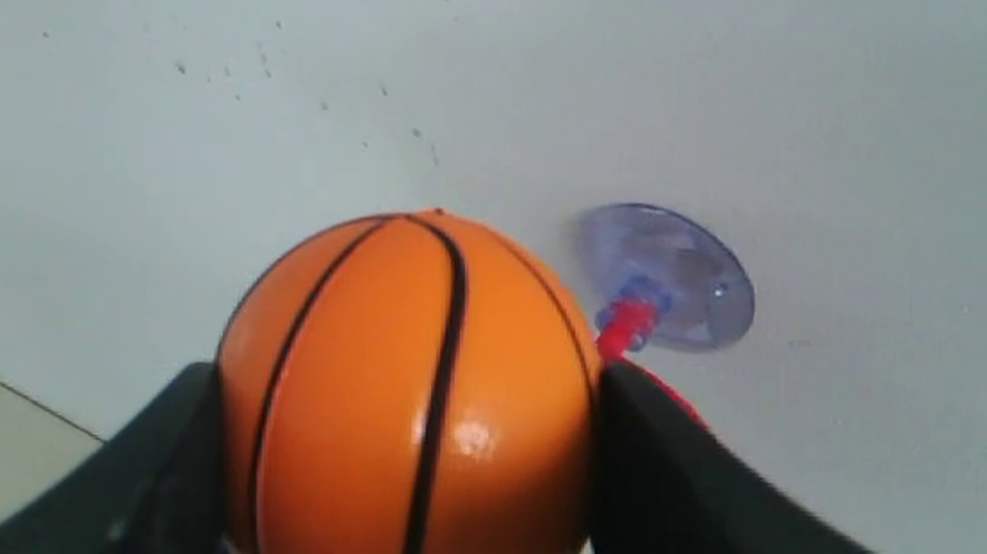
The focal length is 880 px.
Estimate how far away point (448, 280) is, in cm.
10.6
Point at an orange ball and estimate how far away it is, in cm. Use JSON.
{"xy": [407, 362], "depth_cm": 10.0}
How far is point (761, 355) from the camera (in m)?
0.186
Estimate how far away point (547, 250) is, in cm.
20.8
